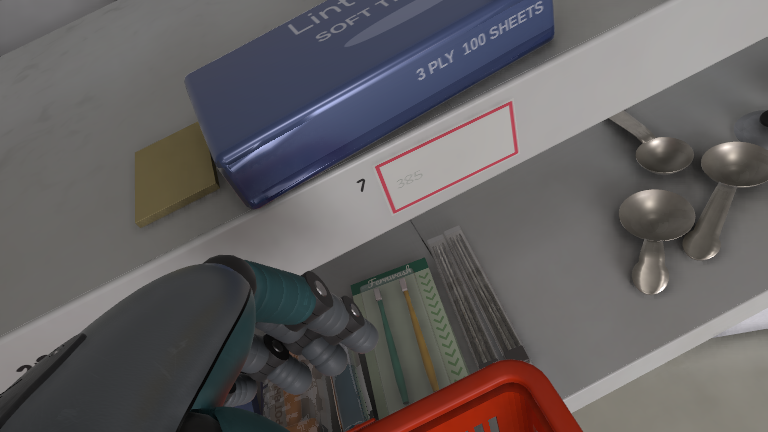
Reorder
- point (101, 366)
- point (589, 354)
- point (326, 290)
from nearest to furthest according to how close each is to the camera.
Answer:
point (101, 366) → point (326, 290) → point (589, 354)

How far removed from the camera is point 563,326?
659 millimetres

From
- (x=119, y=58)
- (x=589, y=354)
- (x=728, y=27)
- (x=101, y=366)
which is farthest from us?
(x=589, y=354)

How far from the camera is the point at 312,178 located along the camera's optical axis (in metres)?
0.278

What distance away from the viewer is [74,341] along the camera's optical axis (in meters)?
0.099

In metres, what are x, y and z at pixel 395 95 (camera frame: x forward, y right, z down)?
(0.266, 0.006, -0.062)

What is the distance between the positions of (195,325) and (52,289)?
23.0cm

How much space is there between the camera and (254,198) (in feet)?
0.871

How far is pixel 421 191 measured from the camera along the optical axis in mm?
307

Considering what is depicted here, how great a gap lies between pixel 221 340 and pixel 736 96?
956mm

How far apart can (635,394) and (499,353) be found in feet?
1.521

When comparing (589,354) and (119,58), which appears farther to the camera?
(589,354)

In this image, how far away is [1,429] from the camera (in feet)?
0.251

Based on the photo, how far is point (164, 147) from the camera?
338 mm

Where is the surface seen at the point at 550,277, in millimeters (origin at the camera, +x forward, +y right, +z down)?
(710, 230, 85)

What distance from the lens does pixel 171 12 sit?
52.4 cm

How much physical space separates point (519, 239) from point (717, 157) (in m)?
0.303

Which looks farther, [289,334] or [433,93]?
[433,93]

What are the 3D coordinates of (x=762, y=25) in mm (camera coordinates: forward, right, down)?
(322, 237, -119)

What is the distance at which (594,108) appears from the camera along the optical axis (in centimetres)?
31.6

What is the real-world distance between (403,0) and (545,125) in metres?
0.111

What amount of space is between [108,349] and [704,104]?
3.128 feet

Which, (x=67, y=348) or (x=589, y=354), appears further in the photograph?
(x=589, y=354)
